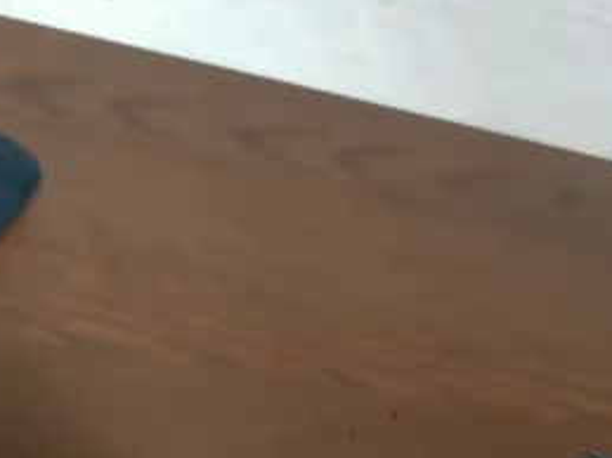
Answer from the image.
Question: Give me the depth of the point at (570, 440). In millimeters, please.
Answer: Depth: 565mm.

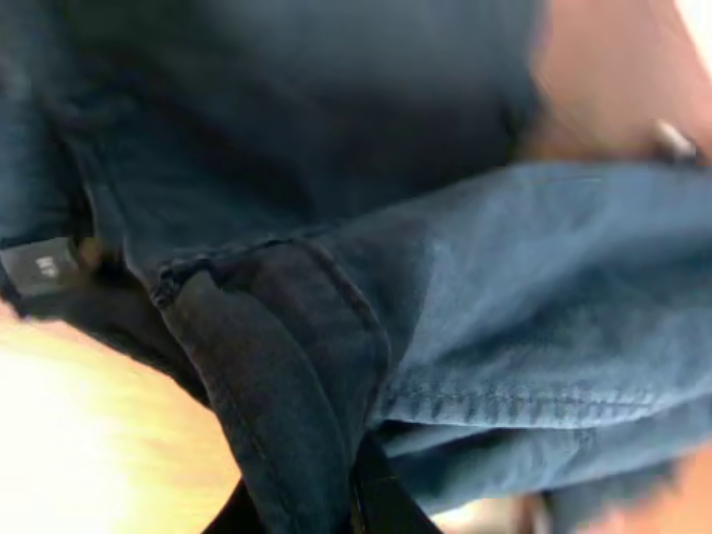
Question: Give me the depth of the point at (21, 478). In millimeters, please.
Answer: Depth: 219mm.

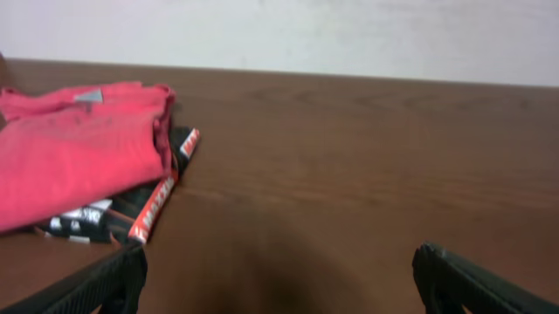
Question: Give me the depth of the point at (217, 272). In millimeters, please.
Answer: Depth: 271mm.

